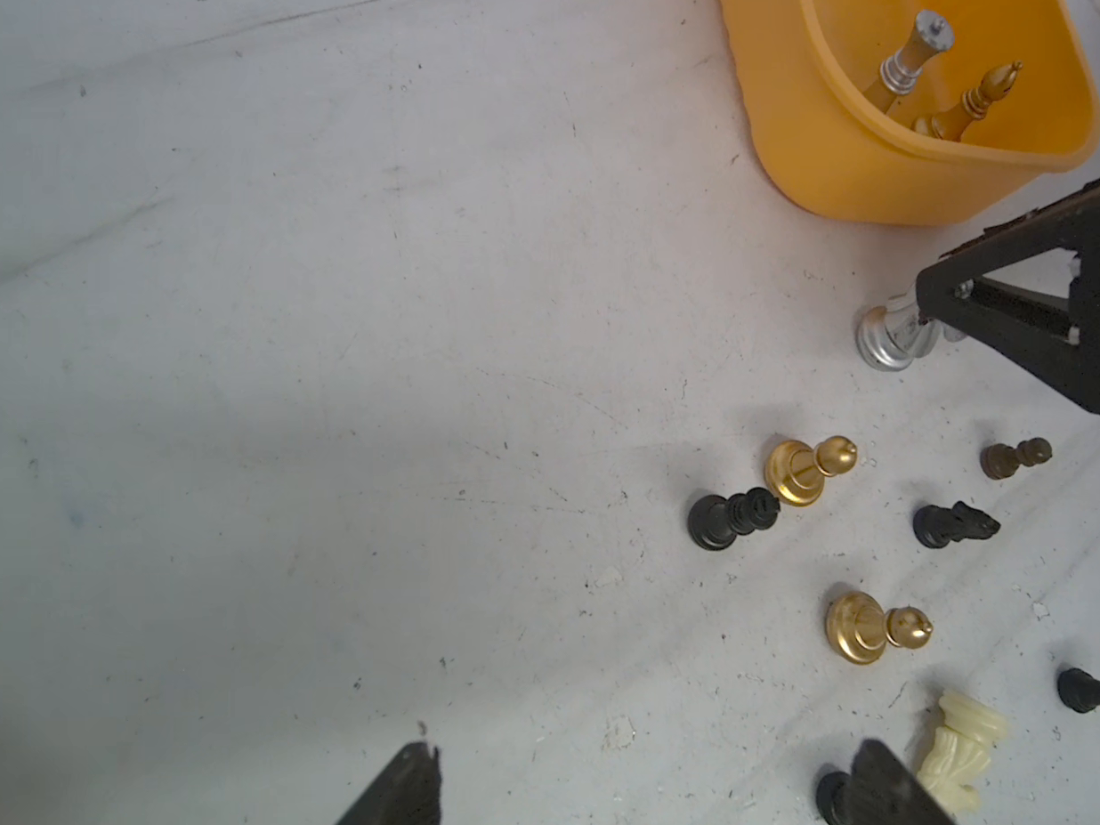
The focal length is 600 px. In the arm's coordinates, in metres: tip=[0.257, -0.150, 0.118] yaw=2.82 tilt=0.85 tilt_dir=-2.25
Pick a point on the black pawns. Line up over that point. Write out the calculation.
Black pawns: at (730, 519)
Going straight down, the gripper lands at: (508, 703)
Error right in the image ≈ 0.066 m
Error up in the image ≈ 0.052 m
Image right, in the arm's axes = (cos(yaw), sin(yaw)) = (cos(2.82), sin(2.82)) = (-0.949, 0.316)
Image up, in the arm's axes = (-sin(yaw), cos(yaw)) = (-0.316, -0.949)
Move = error right × image right + error up × image up = 0.066 × (-0.949, 0.316) + 0.052 × (-0.316, -0.949) = (-0.079, -0.028) m
New position = tip + move = (0.257, -0.150) + (-0.079, -0.028) = (0.178, -0.178) m
Distance to move = √((-0.079)² + (-0.028)²) = 0.084 m
Lined up before moving (within 0.02 m)? 0.084 ≥ 0.02, so no
